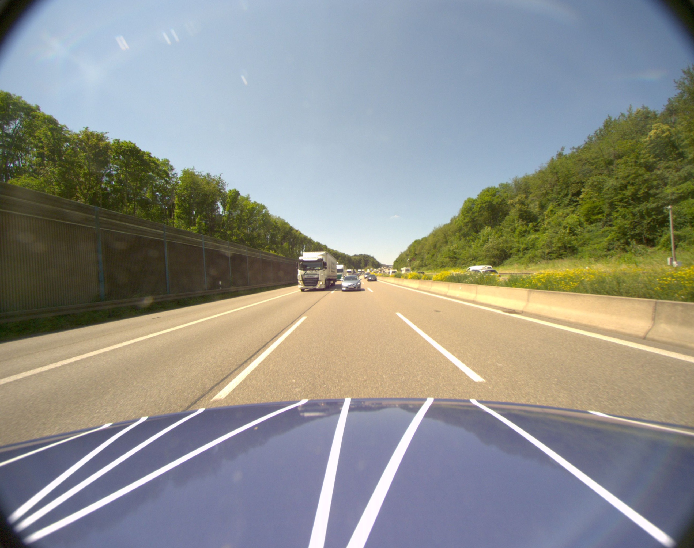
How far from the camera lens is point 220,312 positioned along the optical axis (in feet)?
39.3

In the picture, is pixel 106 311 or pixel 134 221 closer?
pixel 106 311

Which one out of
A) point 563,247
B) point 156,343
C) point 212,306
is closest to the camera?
point 156,343

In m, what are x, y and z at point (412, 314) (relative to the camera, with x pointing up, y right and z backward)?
(-1.48, 2.53, -9.62)

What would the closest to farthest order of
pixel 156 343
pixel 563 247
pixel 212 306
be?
pixel 156 343
pixel 212 306
pixel 563 247

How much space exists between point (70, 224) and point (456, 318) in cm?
1593

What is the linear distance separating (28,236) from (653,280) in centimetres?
1914

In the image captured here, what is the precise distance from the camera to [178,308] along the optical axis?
14.1 metres

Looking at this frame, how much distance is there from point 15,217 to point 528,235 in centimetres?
6422

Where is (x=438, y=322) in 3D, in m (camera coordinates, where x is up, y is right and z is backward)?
(-1.48, 2.94, -7.97)

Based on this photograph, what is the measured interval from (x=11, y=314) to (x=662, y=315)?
17.2 metres

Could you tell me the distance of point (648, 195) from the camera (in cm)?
3020

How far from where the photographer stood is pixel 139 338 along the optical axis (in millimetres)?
7099

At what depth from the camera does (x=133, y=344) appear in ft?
21.1

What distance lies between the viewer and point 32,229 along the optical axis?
8946 mm

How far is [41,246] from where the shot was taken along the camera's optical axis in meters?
9.17

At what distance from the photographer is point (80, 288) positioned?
10.4 metres

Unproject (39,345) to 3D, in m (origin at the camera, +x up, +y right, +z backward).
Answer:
(-1.87, -8.47, -6.69)

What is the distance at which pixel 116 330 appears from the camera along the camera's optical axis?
8358mm

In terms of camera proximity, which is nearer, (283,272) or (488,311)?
(488,311)

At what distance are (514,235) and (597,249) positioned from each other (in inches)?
1071

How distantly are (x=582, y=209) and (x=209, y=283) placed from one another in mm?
55202

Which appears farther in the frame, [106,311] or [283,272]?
[283,272]
